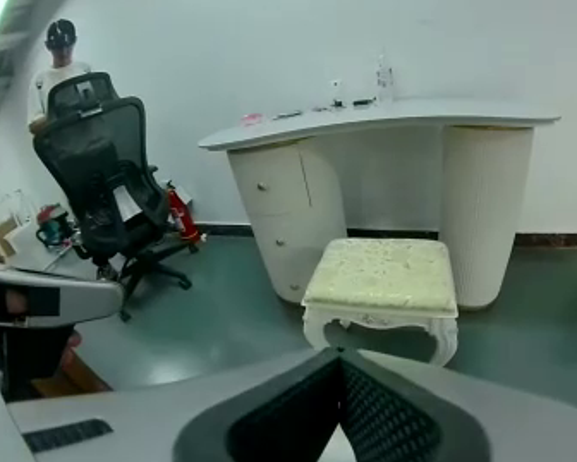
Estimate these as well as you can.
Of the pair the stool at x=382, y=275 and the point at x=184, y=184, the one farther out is the point at x=184, y=184.
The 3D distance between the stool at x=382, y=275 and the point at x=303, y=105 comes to 35 in.
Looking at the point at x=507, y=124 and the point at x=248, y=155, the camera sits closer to the point at x=507, y=124.
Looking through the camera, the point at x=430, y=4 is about 27 in away.
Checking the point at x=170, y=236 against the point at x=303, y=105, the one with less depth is the point at x=303, y=105.
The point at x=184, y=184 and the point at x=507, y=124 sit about 68 in from each other.
